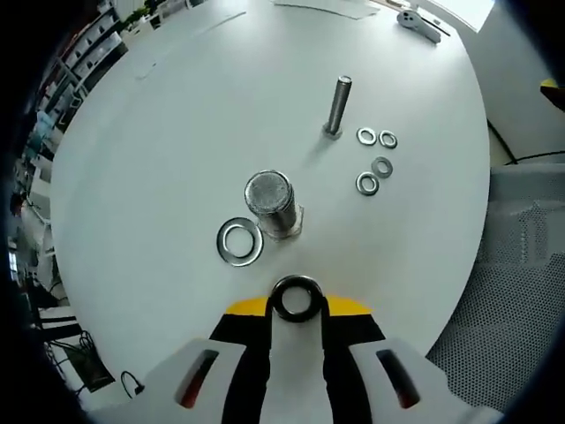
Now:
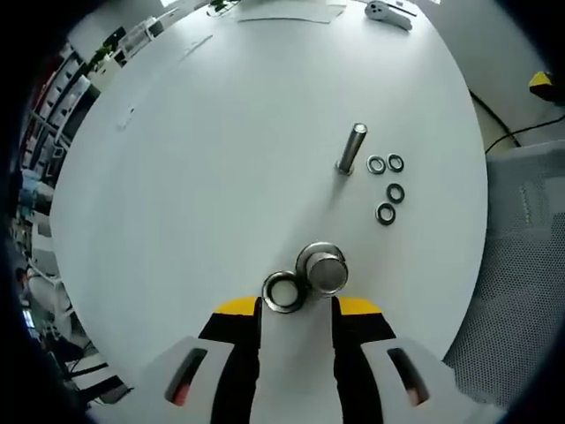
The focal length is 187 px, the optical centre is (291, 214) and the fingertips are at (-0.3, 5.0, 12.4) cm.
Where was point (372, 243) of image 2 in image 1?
[347, 211]
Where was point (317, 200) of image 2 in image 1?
[298, 156]
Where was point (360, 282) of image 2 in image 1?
[328, 254]
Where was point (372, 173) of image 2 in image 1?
[361, 143]
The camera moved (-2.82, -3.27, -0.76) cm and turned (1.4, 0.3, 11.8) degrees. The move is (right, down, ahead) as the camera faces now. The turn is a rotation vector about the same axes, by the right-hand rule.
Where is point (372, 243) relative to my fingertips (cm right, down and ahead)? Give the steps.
In image 1: (347, 211)
Lens distortion: small
Without the rotation = (347, 211) rotated by (-1.4, -0.3, -11.8) degrees = (345, 204)
Parallax in y = 204 - 243 = -39 px
Pixels from centre = 204 - 214 = -10 px
Depth = (focal length * move down - pixels from centre * move ahead) / parallax = (187 * (-3.27) - (-10) * (-0.76)) / (-39) = (-611.49 - 7.6) / (-39) = -619.09 / (-39) = 15.9 cm
Right of the camera ~ 7.4 cm
Down from the camera ~ 2.6 cm
From the fingertips = (right, down, depth) - fingertips = (7.4, 2.6, 15.9) - (-0.3, 5.0, 12.4) = (7.7, -2.4, 3.5) cm
Is that point where the fingertips would close? no
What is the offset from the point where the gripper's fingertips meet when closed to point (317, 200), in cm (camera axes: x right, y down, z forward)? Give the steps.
In image 1: (298, 156)
Lens distortion: small
Without the rotation = (298, 156) rotated by (-1.4, -0.3, -11.8) degrees = (286, 161)
Parallax in y = 161 - 200 = -39 px
Pixels from centre = 161 - 214 = -53 px
Depth = (focal length * move down - pixels from centre * move ahead) / parallax = (187 * (-3.27) - (-53) * (-0.76)) / (-39) = (-611.49 - 40.28) / (-39) = -651.77 / (-39) = 16.7 cm
Right of the camera = (x - centre x) * depth / focal length = (317 - 291) * 16.7 / 187 = 2.3 cm
Down from the camera = (y - centre y) * depth / focal length = (200 - 214) * 16.7 / 187 = -1.3 cm
From the fingertips = (right, down, depth) - fingertips = (2.3, -1.3, 16.7) - (-0.3, 5.0, 12.4) = (2.6, -6.3, 4.3) cm
Is that point where the fingertips would close? no
